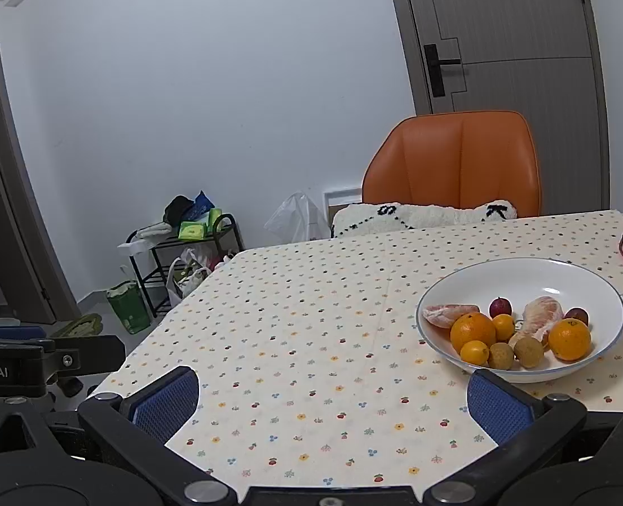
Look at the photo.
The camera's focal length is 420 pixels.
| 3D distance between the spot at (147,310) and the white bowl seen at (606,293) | 236 centimeters |
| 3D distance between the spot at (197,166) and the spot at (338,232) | 136 centimeters |
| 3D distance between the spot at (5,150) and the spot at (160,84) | 129 centimeters |
